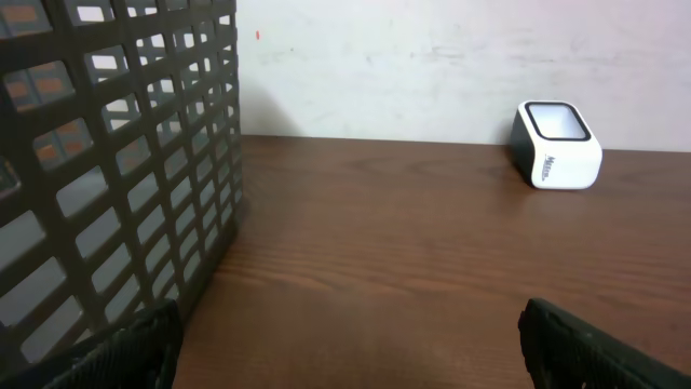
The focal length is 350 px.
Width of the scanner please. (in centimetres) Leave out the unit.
12.3

